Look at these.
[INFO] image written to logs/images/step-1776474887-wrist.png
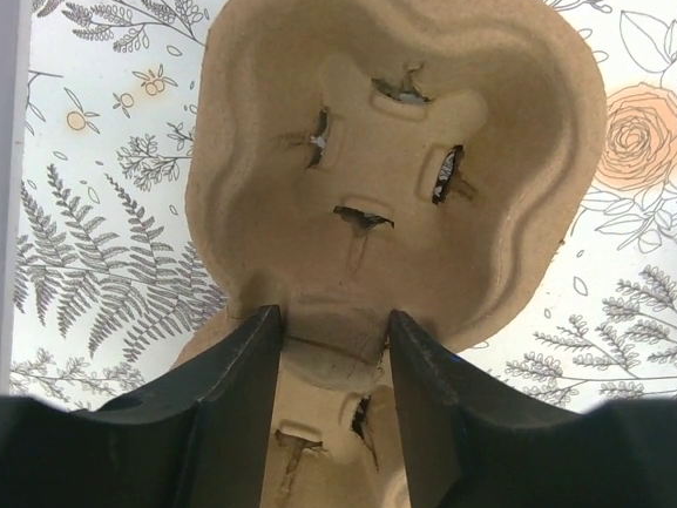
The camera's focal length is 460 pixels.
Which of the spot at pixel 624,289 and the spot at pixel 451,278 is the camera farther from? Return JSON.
{"estimate": "spot at pixel 624,289"}
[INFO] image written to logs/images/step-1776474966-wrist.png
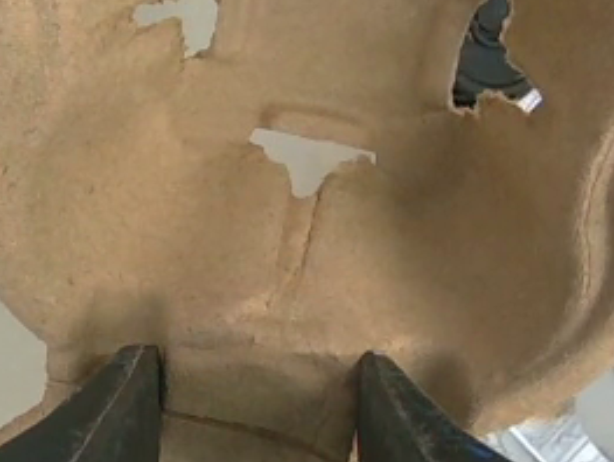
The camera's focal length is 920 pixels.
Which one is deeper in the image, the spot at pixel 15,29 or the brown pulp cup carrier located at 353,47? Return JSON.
{"estimate": "brown pulp cup carrier located at 353,47"}
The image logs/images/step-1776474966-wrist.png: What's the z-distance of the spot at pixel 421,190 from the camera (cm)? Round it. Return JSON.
{"estimate_cm": 16}
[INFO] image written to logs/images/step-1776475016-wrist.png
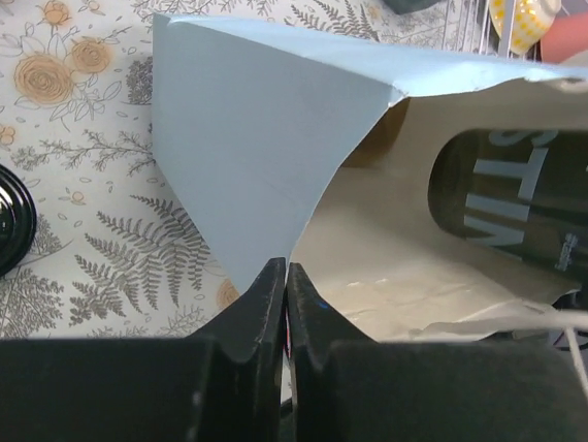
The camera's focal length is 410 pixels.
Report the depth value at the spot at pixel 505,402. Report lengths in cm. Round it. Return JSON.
{"estimate_cm": 3}
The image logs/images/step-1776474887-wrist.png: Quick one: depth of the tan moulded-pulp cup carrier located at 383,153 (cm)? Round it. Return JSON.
{"estimate_cm": 16}
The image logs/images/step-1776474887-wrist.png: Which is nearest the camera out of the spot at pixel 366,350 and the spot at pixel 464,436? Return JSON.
{"estimate": "spot at pixel 464,436"}
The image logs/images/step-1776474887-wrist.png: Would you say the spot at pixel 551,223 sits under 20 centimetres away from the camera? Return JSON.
{"estimate": true}
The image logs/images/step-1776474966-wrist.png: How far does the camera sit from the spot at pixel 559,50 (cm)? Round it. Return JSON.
{"estimate_cm": 14}
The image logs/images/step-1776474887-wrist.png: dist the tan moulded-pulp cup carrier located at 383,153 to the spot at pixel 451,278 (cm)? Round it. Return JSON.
{"estimate_cm": 5}
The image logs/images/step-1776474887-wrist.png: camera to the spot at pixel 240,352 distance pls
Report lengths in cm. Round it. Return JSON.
{"estimate_cm": 10}
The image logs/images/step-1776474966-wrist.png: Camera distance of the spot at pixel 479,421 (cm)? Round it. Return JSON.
{"estimate_cm": 14}
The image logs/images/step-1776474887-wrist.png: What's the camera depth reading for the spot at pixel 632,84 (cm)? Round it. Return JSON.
{"estimate_cm": 17}
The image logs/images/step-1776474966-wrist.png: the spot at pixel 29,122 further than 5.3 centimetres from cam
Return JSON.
{"estimate": true}
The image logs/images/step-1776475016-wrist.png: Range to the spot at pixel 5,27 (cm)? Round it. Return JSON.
{"estimate_cm": 30}
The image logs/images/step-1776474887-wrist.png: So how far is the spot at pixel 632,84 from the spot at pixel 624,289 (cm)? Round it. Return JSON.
{"estimate_cm": 8}
